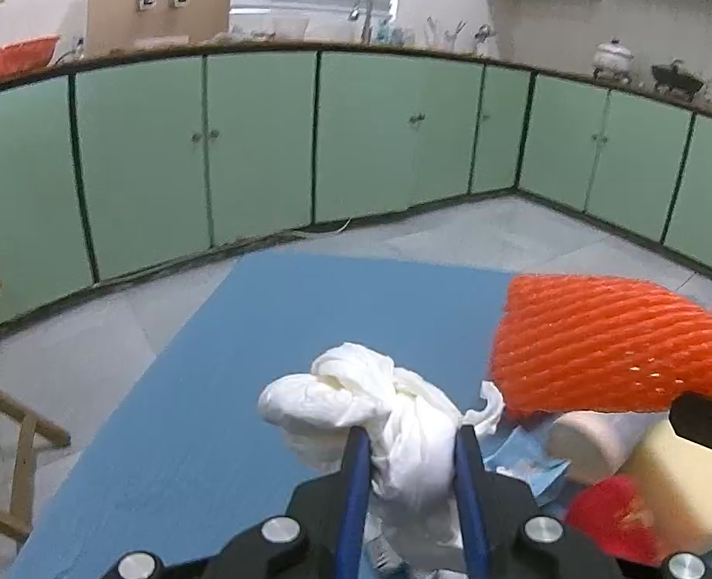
- Estimate, in the real 3D scene, the distance from the spot at <152, 423> to the spot at <559, 454>. Measure in m. Tell me briefly.
- Looks like 0.27 m.
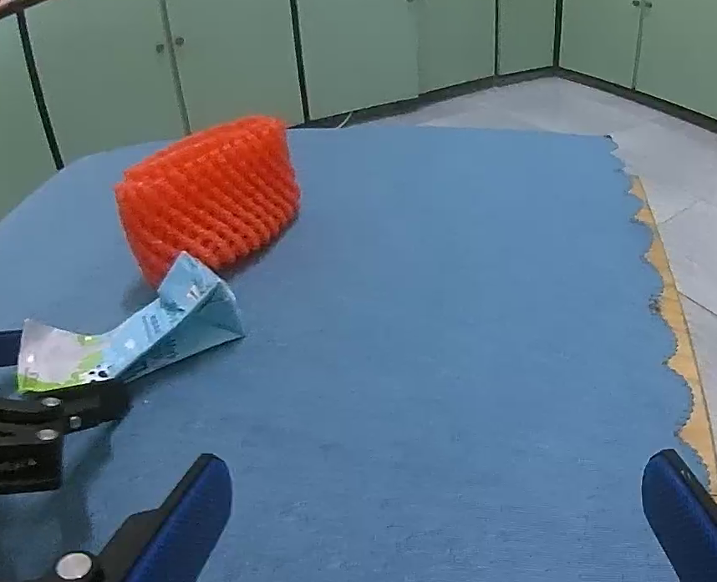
- Estimate, in the real 3D scene, the distance from the spot at <491, 162> to the spot at <422, 89>. Measure in m. Tell me briefly.
- Looks like 1.77 m.
